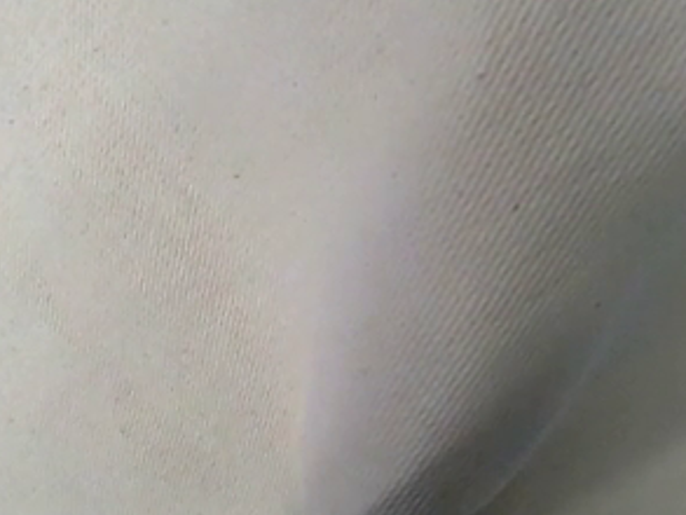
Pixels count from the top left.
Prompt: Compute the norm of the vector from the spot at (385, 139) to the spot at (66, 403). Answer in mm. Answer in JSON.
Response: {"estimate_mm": 84}

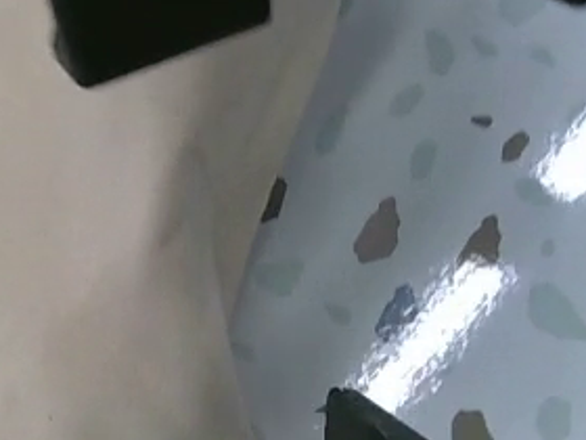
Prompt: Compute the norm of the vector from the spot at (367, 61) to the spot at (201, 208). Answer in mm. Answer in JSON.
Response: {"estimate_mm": 95}

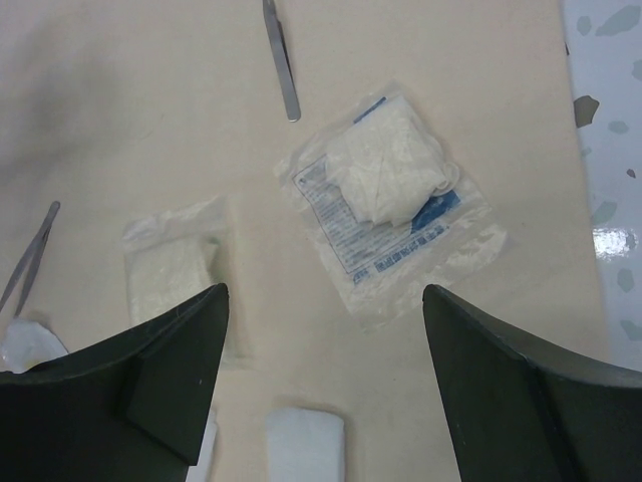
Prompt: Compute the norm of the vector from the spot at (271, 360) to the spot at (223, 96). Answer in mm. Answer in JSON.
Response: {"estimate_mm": 203}

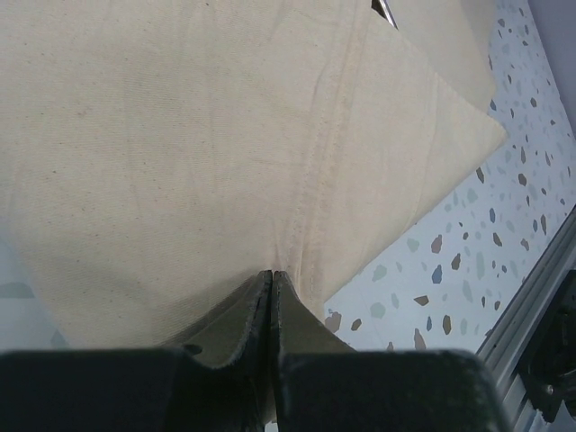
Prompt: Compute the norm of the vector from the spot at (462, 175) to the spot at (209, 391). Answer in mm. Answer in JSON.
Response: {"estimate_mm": 256}

